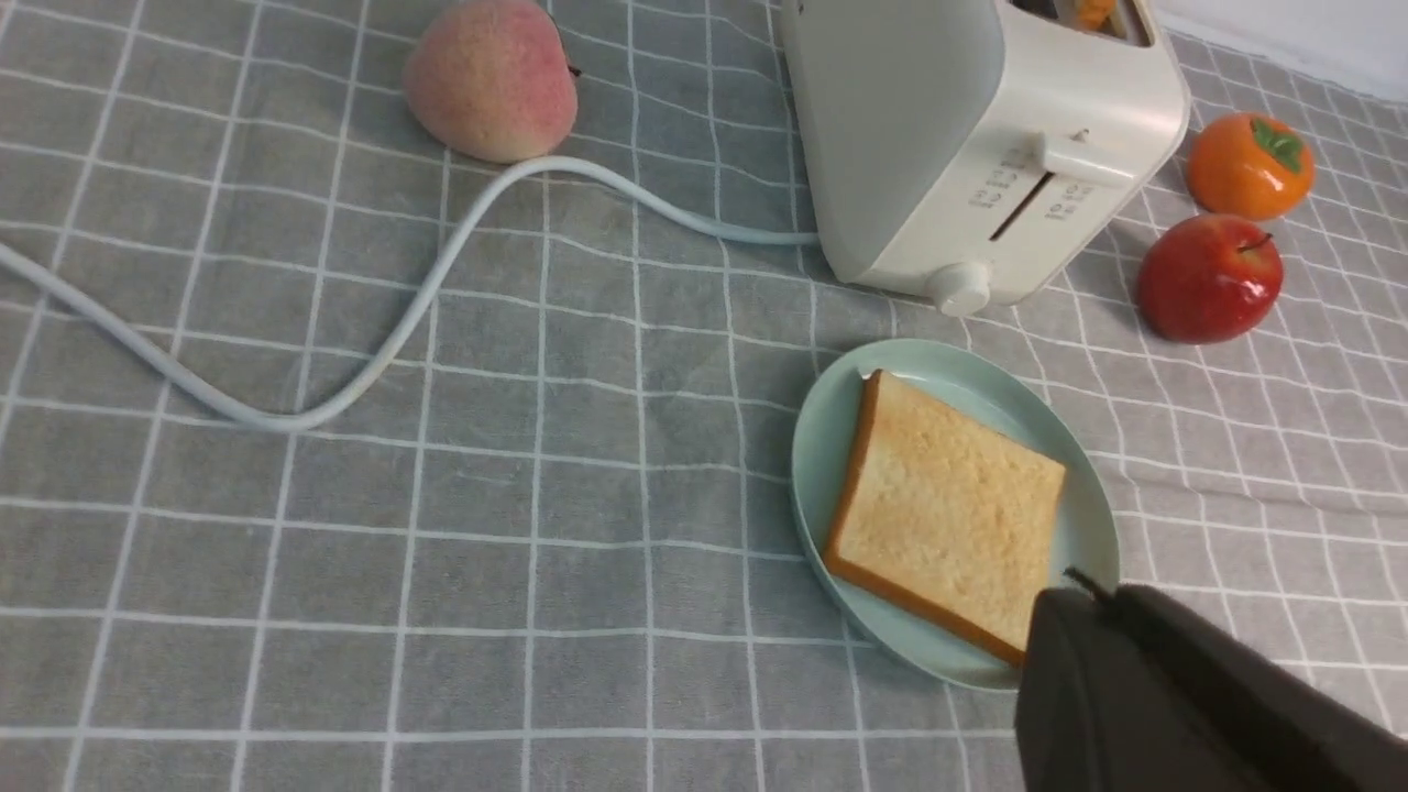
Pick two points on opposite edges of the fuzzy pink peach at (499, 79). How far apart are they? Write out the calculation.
Actual span: about 7.3 cm
Opposite edges: (410, 106), (567, 59)
Span in pixels = sqrt((567 - 410)^2 + (106 - 59)^2) = 164 px
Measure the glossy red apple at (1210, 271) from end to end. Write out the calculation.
Actual span: about 7.7 cm
Opposite edges: (1210, 215), (1210, 342)
Span in pixels = 342 - 215 = 127 px
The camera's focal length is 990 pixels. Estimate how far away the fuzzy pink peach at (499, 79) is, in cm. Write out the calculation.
Distance = focal length * actual span / span in pixels = 990 * 7.3 / 164 = 44.1 cm
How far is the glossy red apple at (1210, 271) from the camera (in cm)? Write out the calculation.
Distance = focal length * actual span / span in pixels = 990 * 7.7 / 127 = 60.0 cm
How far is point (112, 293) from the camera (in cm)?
37.8
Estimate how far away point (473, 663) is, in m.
0.368
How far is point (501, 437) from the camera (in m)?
0.417
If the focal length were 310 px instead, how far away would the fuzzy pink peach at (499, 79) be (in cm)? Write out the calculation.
Distance = focal length * actual span / span in pixels = 310 * 7.3 / 164 = 13.8 cm
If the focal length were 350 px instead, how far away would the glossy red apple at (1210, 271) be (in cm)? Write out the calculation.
Distance = focal length * actual span / span in pixels = 350 * 7.7 / 127 = 21.2 cm
